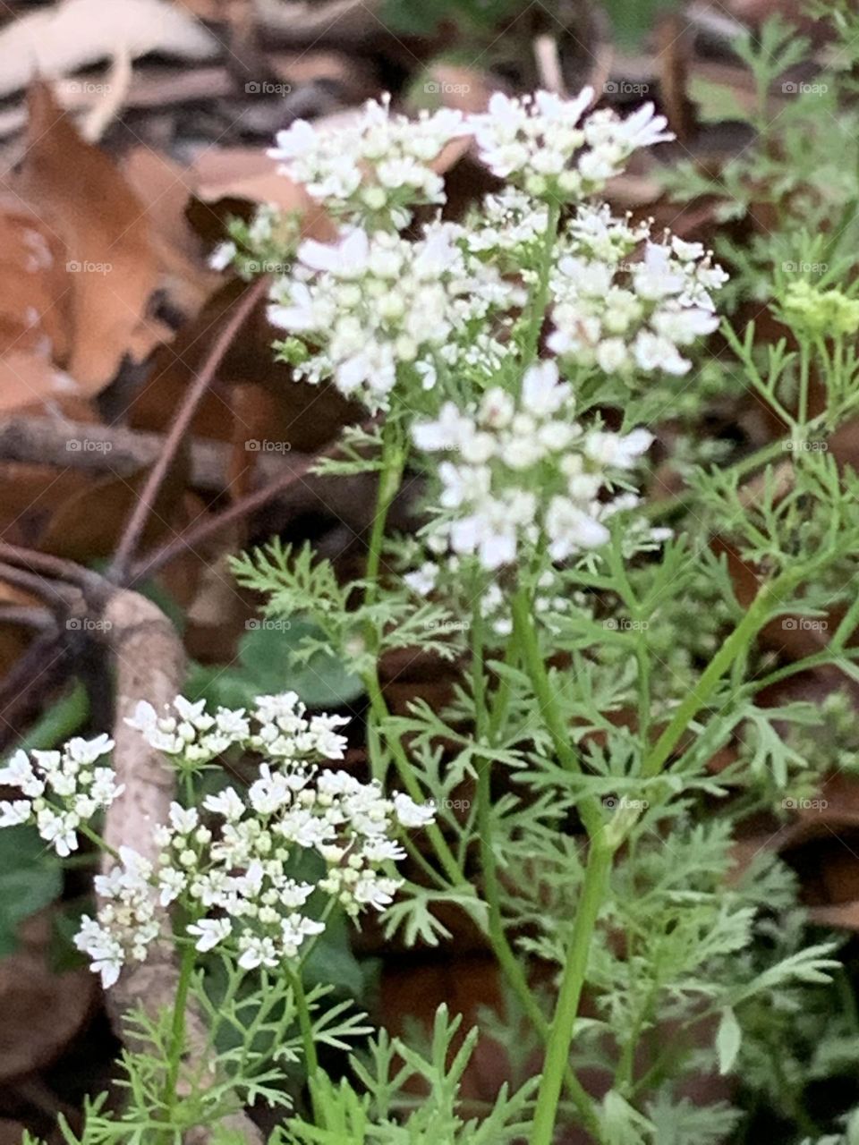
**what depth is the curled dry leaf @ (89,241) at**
24.6 centimetres

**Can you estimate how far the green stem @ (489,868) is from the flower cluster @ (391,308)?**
6.3 centimetres

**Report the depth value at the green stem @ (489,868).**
17.5 centimetres

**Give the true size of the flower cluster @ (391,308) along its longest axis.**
1.8 centimetres

